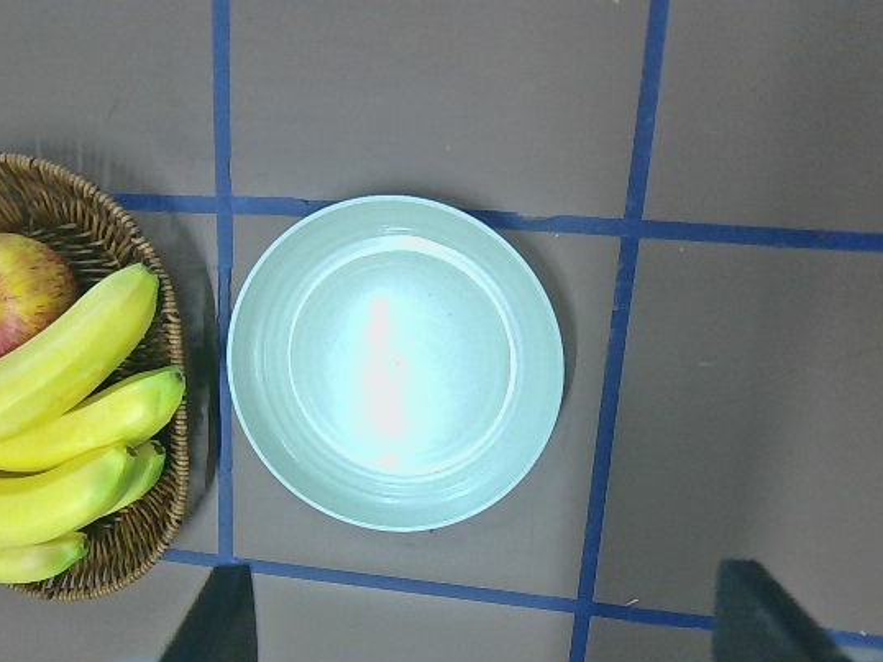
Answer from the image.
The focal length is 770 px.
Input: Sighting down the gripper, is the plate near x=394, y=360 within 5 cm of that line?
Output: Yes.
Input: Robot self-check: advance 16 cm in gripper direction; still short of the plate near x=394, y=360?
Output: Yes.
